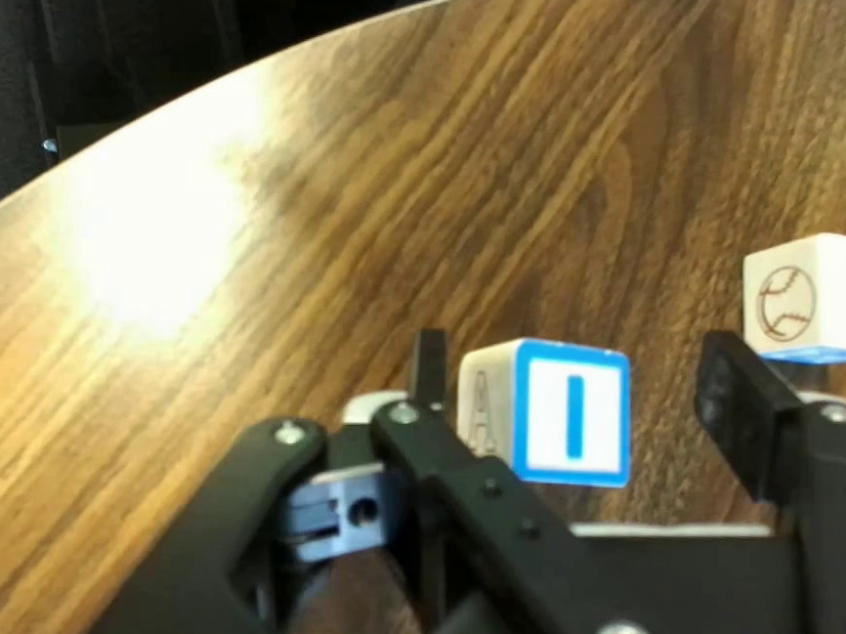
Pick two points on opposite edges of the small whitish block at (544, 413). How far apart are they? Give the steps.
True size ≈ 3.0 cm
Edges: (540, 482), (549, 341)
Apparent size = sqrt((549 - 540)^2 + (482 - 341)^2) = 141 px
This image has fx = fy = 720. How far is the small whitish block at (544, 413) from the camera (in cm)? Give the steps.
Distance = focal length * true size / apparent size = 720 * 3.0 / 141 = 15.3 cm
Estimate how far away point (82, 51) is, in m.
1.15
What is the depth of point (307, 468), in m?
0.11
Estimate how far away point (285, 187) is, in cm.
17.3
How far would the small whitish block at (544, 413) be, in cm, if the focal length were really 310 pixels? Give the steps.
Distance = focal length * true size / apparent size = 310 * 3.0 / 141 = 6.6 cm
